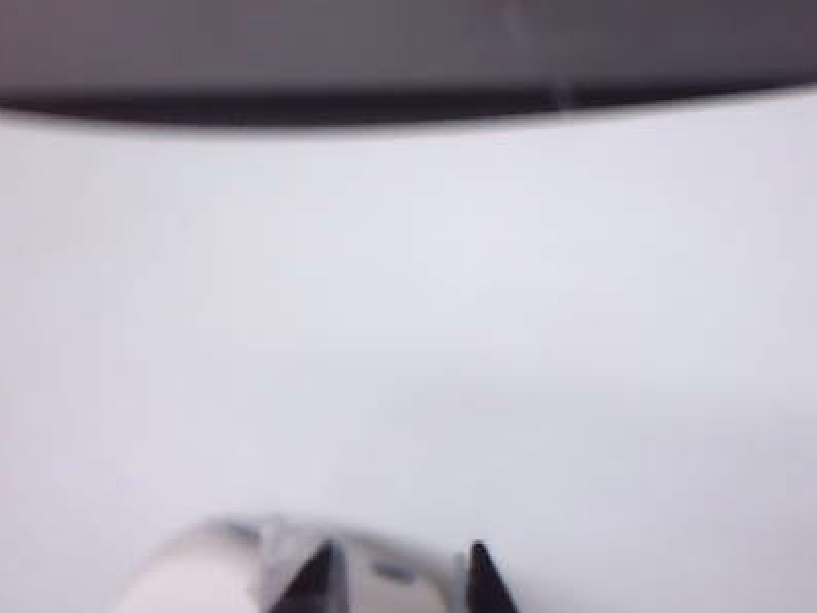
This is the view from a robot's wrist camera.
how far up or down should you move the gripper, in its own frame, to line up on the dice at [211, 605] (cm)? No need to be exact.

down by 15 centimetres

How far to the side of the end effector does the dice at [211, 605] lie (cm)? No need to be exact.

left by 7 centimetres

